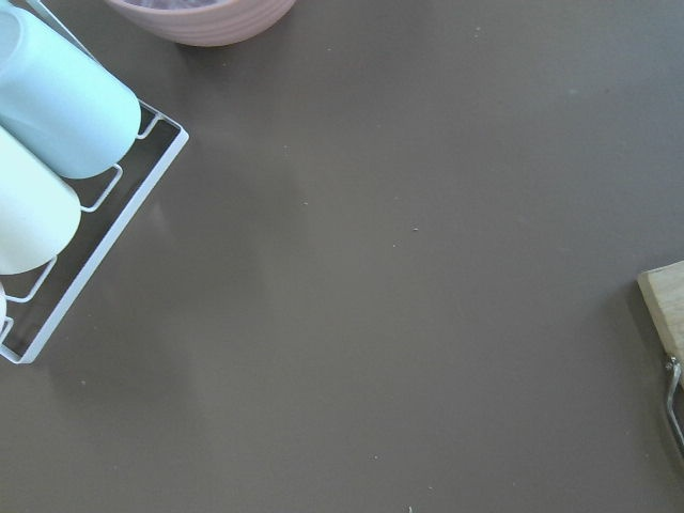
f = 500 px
Query: Is distance camera to the surface at (113, 44) smaller than 100 centimeters? Reply YES or NO.
Result: YES
Query: Need to know the nearer one: the surface at (45, 141) or the surface at (515, 32).
Result: The surface at (45, 141) is closest.
Query: Please tell me the depth of the surface at (569, 117) as seen from the camera. [centimetres]
Result: 40.4 centimeters or so.
Query: The surface at (499, 341) — depth in centimetres?
Result: Estimated at 37.4 centimeters.
Query: Give an estimate of the distance between the surface at (569, 117) and the surface at (45, 141). [centimetres]
Result: Close to 38.0 centimeters.
